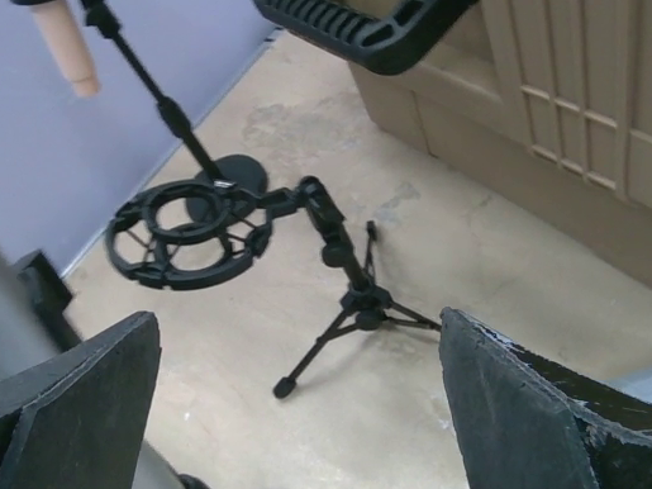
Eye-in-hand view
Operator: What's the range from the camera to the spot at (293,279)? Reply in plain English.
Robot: Along the camera's viewing axis, the spot at (293,279) is 22.4 inches out.
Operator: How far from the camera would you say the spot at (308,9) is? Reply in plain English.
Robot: The camera sees the spot at (308,9) at a depth of 12.0 inches.
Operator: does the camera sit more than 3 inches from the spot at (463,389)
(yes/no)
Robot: Yes
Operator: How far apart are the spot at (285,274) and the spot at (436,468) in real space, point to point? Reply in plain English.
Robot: distance from the spot at (285,274) to the spot at (436,468) is roughly 9.6 inches
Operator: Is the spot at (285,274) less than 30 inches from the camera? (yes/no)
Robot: Yes
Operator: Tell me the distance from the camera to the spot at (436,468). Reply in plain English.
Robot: The spot at (436,468) lies at roughly 16.5 inches from the camera.
